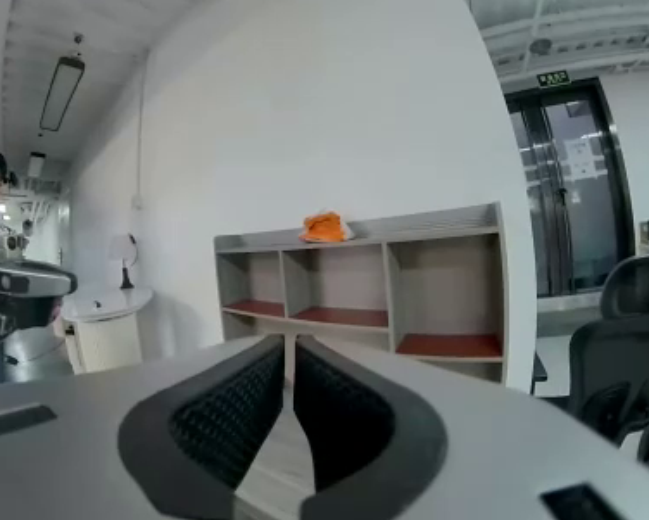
In this photo, of the point at (121, 135) and the point at (109, 12), the more distant one is the point at (121, 135).
The distance between the lens and the point at (275, 221) is 930 millimeters.
The point at (401, 23) and the point at (121, 135) are 2293 millimeters apart.
The camera is separated from the point at (401, 23) by 603 millimeters.
The depth of the point at (466, 114) is 584 millimeters.
The distance between the lens and the point at (439, 139) is 631 millimeters.
The point at (201, 237) has a depth from the camera of 1161 millimeters.
